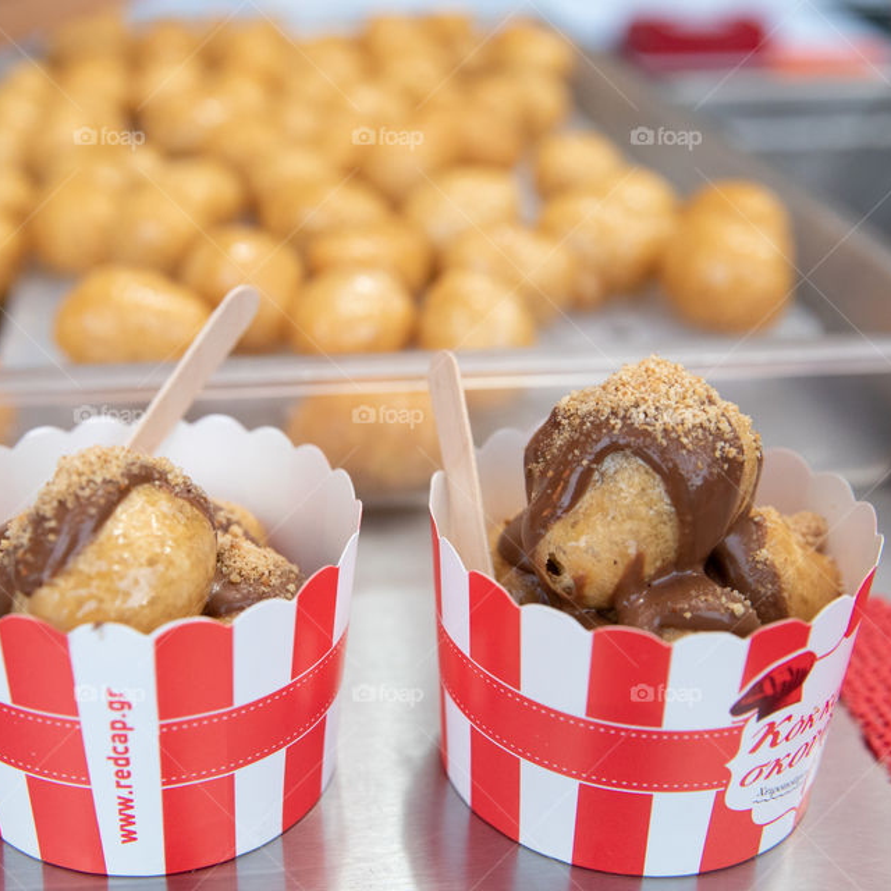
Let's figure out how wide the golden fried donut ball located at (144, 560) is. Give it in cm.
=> 3.8 cm
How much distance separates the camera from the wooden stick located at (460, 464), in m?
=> 0.344 m
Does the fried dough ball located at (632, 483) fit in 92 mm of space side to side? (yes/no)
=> Yes
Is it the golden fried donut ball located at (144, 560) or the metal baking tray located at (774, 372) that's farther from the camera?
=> The metal baking tray
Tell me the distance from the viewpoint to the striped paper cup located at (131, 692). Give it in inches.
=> 12.2 in
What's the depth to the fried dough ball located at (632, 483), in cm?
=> 32.0 cm
